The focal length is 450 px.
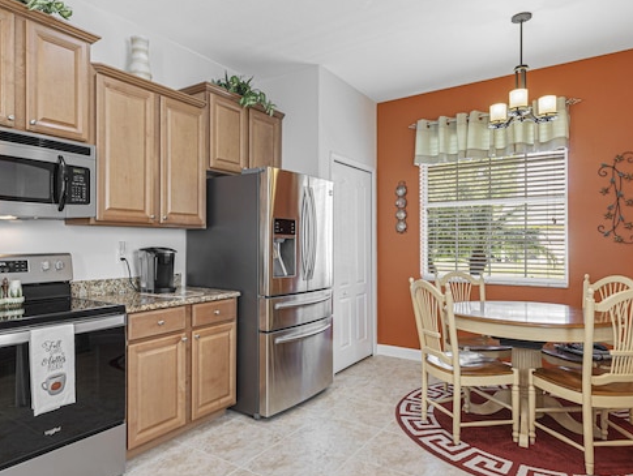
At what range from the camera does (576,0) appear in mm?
3065

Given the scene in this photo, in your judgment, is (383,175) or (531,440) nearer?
(531,440)

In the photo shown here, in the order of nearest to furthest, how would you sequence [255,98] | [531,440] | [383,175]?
1. [531,440]
2. [255,98]
3. [383,175]

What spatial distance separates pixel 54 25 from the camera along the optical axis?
2.28m

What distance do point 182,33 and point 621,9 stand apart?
3.10 m

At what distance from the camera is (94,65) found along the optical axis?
2.56 meters

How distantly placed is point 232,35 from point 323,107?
1015 millimetres

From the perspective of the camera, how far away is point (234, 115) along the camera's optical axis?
3589mm

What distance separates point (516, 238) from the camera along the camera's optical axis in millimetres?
4335

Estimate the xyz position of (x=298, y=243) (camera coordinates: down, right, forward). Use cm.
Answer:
(4, -14, 335)

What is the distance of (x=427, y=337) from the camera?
3124 mm

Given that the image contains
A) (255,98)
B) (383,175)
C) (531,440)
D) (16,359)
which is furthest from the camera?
(383,175)

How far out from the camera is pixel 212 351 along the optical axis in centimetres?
295

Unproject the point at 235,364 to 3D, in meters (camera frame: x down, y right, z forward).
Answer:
(0.91, -0.59, 3.16)

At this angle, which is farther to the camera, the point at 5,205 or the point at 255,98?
the point at 255,98

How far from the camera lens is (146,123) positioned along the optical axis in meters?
2.86

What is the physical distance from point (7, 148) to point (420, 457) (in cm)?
282

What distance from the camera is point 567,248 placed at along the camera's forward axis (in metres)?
4.09

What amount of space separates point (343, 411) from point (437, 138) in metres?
2.84

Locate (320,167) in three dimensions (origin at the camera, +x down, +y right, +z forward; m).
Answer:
(-0.63, 0.03, 3.98)

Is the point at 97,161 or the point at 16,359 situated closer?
the point at 16,359

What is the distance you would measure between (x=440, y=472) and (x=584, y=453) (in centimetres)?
90

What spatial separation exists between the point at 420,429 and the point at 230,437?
4.18ft
